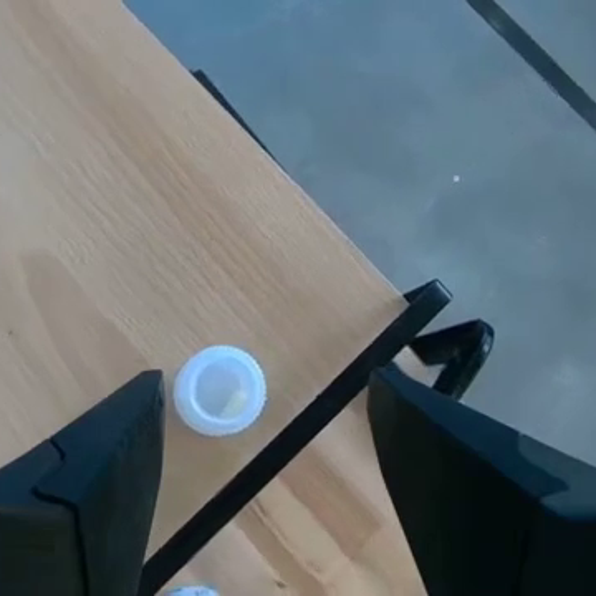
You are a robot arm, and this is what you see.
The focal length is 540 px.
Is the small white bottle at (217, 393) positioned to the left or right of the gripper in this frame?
left
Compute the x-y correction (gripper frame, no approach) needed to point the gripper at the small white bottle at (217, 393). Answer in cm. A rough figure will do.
1 to the left, 4 down
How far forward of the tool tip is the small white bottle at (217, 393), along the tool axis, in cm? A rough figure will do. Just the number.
7
